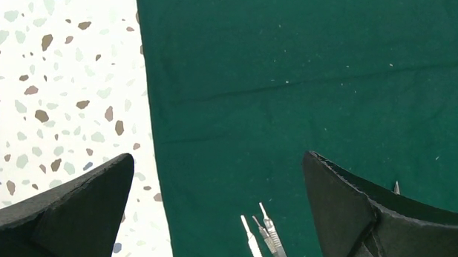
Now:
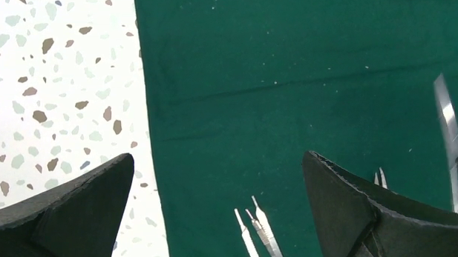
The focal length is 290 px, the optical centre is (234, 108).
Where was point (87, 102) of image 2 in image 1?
[88, 101]
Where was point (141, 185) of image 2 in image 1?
[144, 188]
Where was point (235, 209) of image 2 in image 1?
[242, 215]
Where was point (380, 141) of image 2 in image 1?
[403, 147]
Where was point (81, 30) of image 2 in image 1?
[80, 25]
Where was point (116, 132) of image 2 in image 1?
[119, 133]
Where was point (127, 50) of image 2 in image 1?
[128, 46]
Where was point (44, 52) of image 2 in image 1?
[43, 49]
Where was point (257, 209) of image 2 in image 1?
[265, 216]
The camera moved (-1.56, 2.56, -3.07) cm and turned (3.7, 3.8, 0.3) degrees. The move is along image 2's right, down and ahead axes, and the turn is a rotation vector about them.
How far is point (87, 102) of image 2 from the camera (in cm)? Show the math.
In image 1: (88, 101)
Lens distortion: small
Without the rotation = (88, 101) rotated by (-3.7, -3.8, -0.3) degrees = (63, 121)
Parallax in x = 63 − 87 = -24 px
Pixels from centre = 63 − 234 = -171 px
Depth = (focal length × move right − pixels from centre × move ahead) ÷ parallax = (290 × (-1.56) − (-171) × (-3.07)) ÷ (-24) = (-452.4 − 524.97) ÷ (-24) = -977.37 ÷ (-24) = 40.7 cm
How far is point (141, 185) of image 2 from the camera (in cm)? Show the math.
In image 1: (144, 188)
Lens distortion: small
Without the rotation = (144, 188) rotated by (-3.7, -3.8, -0.3) degrees = (121, 211)
Parallax in y = 211 − 185 = 26 px
Pixels from centre = 211 − 108 = 103 px
Depth = (focal length × move down − pixels from centre × move ahead) ÷ parallax = (290 × 2.56 − 103 × (-3.07)) ÷ 26 = (742.4 − (-316.21)) ÷ 26 = 1058.61 ÷ 26 = 40.7 cm
